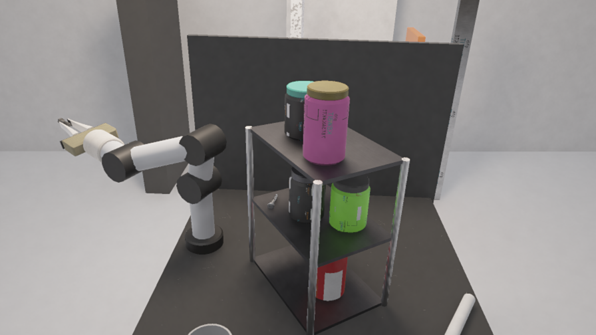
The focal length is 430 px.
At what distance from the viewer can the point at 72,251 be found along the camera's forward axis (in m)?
2.117

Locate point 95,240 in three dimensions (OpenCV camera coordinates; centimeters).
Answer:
(-103.4, 37.5, 219.8)

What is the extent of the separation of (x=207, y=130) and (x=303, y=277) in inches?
15.92

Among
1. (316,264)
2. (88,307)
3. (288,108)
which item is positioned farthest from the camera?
(88,307)

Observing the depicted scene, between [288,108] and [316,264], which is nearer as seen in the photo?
[316,264]

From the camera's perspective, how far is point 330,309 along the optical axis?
0.914m

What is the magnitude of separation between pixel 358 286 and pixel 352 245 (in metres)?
0.192

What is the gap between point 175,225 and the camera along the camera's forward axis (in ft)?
7.669

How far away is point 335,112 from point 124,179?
1.754ft

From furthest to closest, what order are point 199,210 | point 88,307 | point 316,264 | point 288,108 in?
point 88,307, point 199,210, point 288,108, point 316,264

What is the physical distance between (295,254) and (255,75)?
509mm

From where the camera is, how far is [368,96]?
1224mm

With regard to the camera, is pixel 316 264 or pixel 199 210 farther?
pixel 199 210

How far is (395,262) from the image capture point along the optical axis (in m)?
1.073

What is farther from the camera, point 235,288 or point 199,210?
point 199,210

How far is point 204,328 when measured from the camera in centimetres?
74.4

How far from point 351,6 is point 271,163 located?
163.4 cm

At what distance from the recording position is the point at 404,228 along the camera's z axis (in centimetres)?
120.7

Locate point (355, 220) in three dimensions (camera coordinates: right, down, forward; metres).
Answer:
(0.114, 0.105, 0.851)

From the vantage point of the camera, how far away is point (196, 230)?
3.517ft

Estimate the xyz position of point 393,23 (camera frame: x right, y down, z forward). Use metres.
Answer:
(0.583, -0.879, 2.627)

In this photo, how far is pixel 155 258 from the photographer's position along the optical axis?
6.848 ft

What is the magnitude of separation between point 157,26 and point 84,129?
4.482 feet
